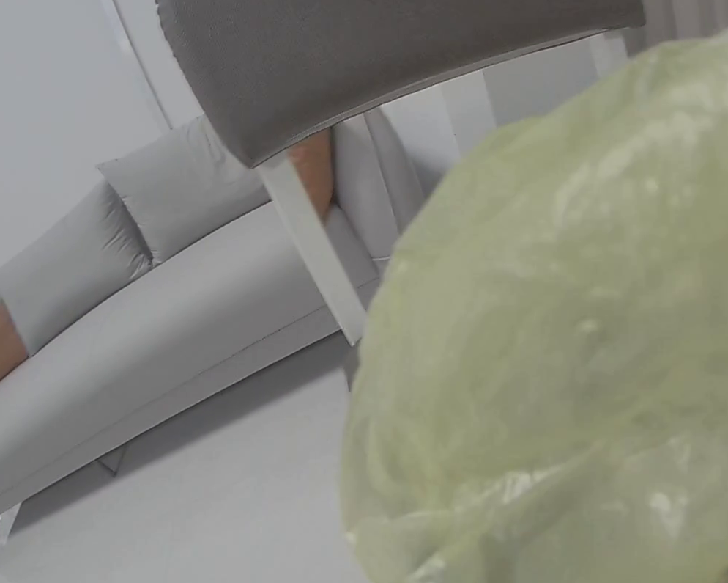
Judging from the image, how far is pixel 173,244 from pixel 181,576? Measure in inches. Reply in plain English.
Best guess: 39.3 inches.
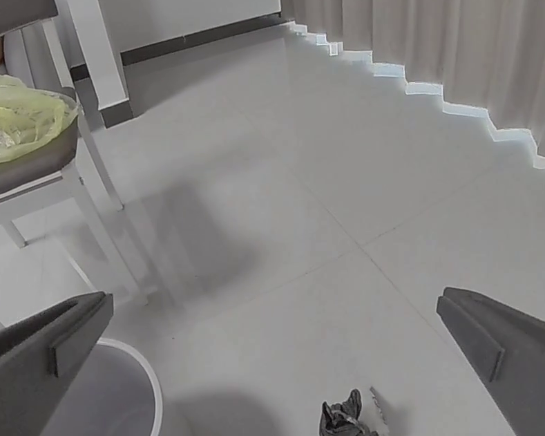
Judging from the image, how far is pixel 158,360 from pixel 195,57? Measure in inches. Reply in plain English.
Best guess: 66.9 inches.
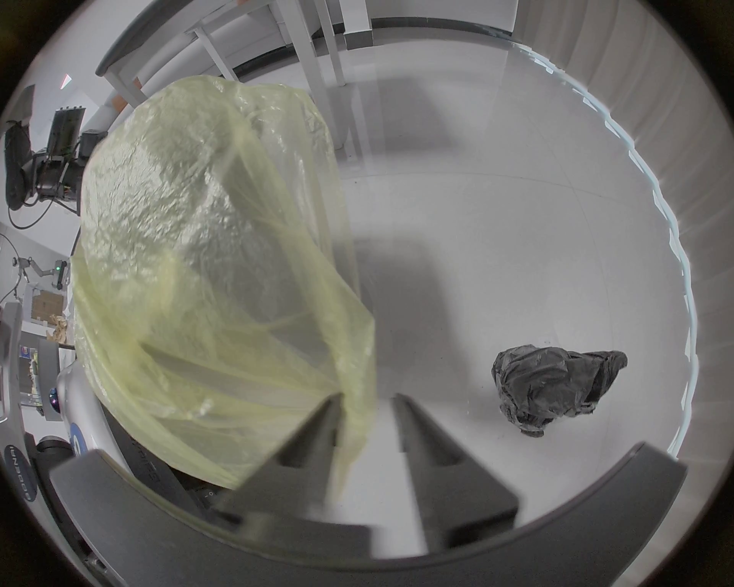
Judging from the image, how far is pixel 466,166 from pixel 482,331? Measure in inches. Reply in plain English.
Best guess: 11.8 inches.
